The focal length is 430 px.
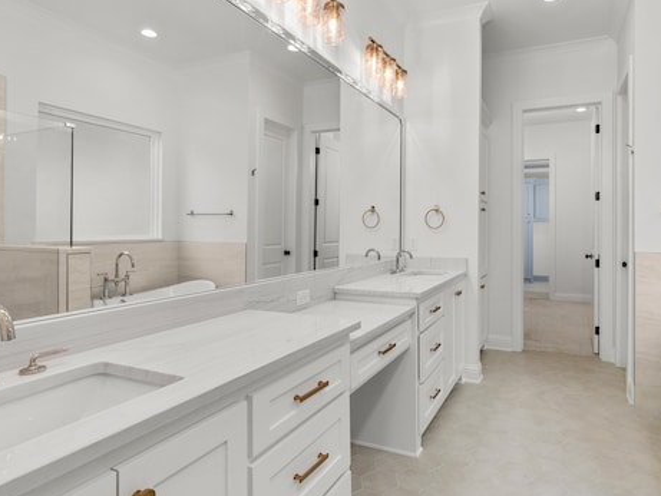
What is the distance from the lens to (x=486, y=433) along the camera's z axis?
2401mm

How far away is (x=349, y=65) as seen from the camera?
2.58 metres

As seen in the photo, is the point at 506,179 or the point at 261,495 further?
the point at 506,179

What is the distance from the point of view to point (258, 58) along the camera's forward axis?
183cm

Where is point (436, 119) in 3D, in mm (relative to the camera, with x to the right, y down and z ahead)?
(856, -1027, 3297)

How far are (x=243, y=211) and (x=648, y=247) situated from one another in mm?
2675

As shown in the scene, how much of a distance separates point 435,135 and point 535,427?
218 centimetres

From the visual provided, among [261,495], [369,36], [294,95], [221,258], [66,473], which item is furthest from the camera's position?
[369,36]

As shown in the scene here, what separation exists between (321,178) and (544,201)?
666 cm

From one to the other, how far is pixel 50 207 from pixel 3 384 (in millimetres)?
426

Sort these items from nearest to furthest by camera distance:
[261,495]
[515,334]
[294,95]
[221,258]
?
[261,495] → [221,258] → [294,95] → [515,334]

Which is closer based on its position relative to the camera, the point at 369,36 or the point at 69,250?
the point at 69,250

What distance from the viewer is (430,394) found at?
96.4 inches

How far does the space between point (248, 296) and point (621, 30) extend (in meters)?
3.64

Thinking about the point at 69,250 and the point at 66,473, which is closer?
the point at 66,473

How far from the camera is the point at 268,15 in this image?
187 cm

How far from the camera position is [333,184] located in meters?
2.45

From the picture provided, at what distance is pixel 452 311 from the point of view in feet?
9.48

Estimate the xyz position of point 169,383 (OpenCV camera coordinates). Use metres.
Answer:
(-0.34, 0.29, 0.97)

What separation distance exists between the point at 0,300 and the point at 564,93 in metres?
4.20

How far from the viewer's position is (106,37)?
125cm

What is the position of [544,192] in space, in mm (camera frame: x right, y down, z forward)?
(4034, -1039, 7615)

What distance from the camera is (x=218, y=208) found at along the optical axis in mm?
1650
